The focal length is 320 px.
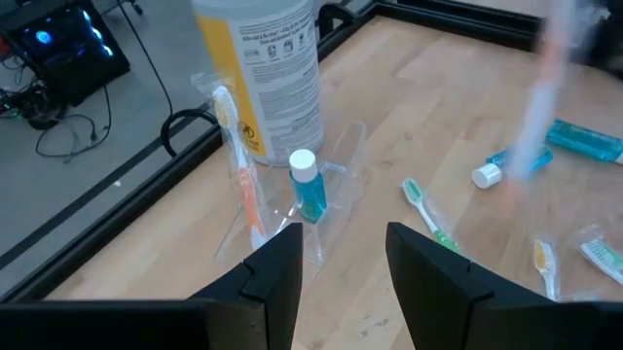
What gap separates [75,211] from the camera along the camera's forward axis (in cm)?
146.9

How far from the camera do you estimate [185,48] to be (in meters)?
2.264

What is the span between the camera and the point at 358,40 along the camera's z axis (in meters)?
0.551

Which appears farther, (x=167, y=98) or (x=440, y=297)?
(x=167, y=98)

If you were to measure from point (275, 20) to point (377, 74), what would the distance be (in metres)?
0.269

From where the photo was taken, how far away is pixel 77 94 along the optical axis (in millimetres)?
1971

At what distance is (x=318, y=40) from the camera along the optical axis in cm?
55.6

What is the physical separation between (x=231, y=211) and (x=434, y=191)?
230 millimetres

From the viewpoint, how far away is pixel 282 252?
81 millimetres

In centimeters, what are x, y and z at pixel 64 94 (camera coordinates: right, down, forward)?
(-153.7, -51.4, 192.3)

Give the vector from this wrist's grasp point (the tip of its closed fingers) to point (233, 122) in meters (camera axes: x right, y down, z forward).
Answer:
(-0.072, -0.062, 0.132)

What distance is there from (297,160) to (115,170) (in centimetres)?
166.1

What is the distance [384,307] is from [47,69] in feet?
7.702

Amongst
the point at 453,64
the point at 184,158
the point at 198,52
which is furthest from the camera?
the point at 198,52

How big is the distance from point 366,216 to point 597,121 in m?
0.319

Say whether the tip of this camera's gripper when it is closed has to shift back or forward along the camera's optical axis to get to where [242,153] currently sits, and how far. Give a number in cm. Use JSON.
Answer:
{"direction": "forward", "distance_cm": 14.2}

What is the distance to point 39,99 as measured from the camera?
1944mm

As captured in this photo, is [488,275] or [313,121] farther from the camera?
[313,121]

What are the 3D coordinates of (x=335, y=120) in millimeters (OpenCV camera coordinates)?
(29, -80, 435)

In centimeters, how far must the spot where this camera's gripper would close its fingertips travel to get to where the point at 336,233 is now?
22.5

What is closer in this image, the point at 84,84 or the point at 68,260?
the point at 68,260

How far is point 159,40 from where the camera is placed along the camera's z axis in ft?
7.783

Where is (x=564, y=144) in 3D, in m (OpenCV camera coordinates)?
(0.288, -0.039, 0.360)

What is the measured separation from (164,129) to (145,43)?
1.383m

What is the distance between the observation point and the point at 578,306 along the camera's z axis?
1.45 inches

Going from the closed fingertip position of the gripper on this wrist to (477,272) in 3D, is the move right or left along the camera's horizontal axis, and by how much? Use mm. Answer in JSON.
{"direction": "right", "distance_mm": 26}

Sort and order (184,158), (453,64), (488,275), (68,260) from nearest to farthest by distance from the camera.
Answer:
1. (488,275)
2. (68,260)
3. (184,158)
4. (453,64)
